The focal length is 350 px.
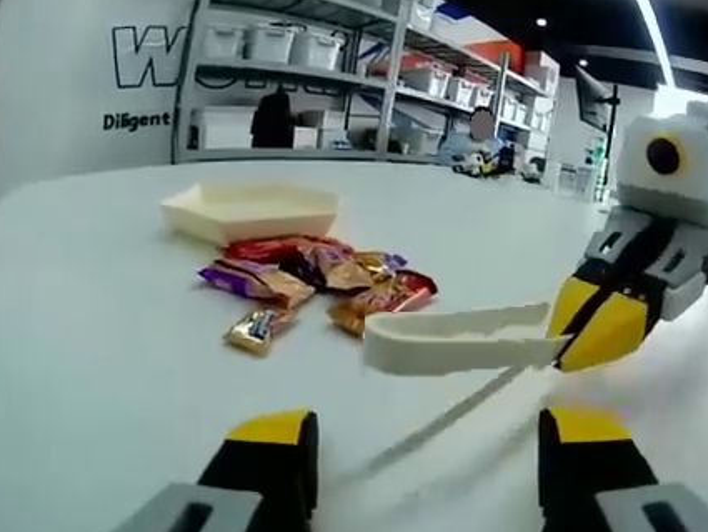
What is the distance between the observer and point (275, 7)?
6.753ft

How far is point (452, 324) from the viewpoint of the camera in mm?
136

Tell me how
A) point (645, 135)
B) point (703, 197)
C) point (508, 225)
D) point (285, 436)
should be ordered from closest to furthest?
point (285, 436)
point (703, 197)
point (645, 135)
point (508, 225)

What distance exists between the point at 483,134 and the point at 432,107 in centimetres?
112.9

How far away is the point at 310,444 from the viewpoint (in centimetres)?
9.6

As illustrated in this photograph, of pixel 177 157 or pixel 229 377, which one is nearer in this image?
pixel 229 377

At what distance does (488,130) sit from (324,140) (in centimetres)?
124.0

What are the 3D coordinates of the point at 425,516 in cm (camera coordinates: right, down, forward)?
(2.0, 8.5, 9.6)

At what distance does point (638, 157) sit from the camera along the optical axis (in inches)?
5.88

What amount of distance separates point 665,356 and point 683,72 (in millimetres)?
5646

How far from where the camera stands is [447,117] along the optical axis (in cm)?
337.6

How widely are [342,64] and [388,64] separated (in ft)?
2.012

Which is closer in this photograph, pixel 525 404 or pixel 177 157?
pixel 525 404

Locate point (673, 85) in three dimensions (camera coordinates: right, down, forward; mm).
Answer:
(4359, -2630, 2909)

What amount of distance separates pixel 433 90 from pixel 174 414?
10.304 ft

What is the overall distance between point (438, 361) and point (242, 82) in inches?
111.42

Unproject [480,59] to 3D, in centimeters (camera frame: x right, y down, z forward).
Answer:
(113.8, -202.1, 282.8)

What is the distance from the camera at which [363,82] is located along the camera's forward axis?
2.257 m

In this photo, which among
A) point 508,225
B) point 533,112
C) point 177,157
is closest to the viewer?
point 508,225

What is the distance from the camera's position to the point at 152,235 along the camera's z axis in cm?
33.4

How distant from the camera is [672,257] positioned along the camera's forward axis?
5.09 inches

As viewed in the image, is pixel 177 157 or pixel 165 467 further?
pixel 177 157

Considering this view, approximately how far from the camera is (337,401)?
0.151m
